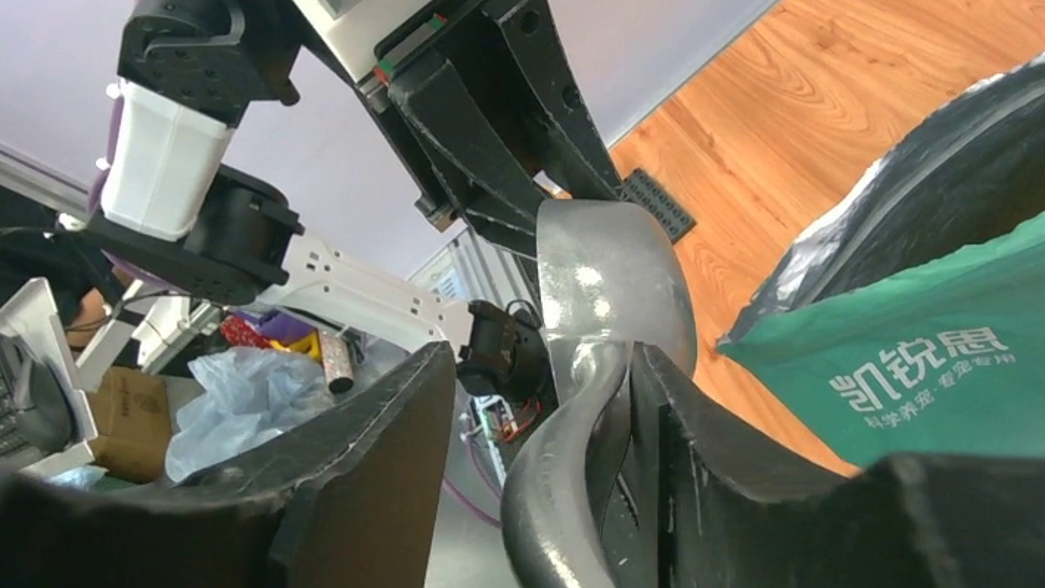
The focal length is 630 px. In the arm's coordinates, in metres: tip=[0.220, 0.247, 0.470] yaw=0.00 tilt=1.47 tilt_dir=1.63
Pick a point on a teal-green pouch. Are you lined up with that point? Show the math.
Teal-green pouch: pixel (1008, 351)
Going straight down, the gripper lands at: (889, 586)
Gap right in the picture ~ 0.103 m
Gap up in the picture ~ 0.039 m
Picture right, in the arm's axes = (cos(yaw), sin(yaw)) = (cos(0.00), sin(0.00)) = (1.000, 0.000)
Picture up, in the arm's axes = (-sin(yaw), cos(yaw)) = (0.000, 1.000)
Move = gap right * picture right + gap up * picture up = 0.103 * (1.000, 0.000) + 0.039 * (0.000, 1.000) = (0.103, 0.039) m
Goal = tip + move = (0.220, 0.247) + (0.103, 0.039) = (0.323, 0.286) m
Distance to move = sqrt(0.103**2 + 0.039**2) = 0.110 m
Lined up (within 0.02 m)? 0.110 >= 0.02, so no
